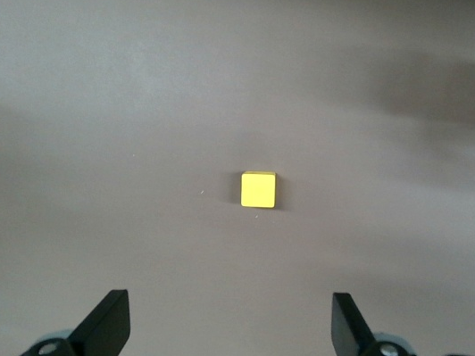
> 0.1 m wide hole, the yellow block near 259,183 pass or not
yes
> What is the depth value of the yellow block near 259,183 (m)? Number only.
0.519
